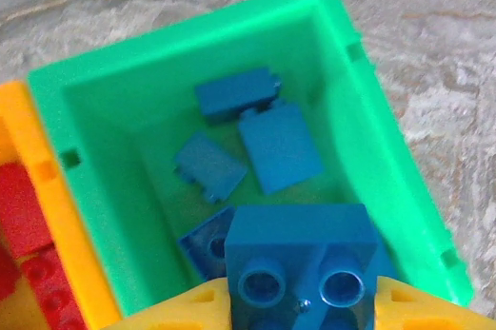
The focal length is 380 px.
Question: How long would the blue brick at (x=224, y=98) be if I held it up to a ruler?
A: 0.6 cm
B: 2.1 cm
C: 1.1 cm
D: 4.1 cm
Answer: D

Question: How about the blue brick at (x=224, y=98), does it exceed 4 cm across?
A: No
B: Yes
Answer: A

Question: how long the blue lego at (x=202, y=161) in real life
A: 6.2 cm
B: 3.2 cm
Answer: B

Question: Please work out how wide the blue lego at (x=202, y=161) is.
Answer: 1.9 cm

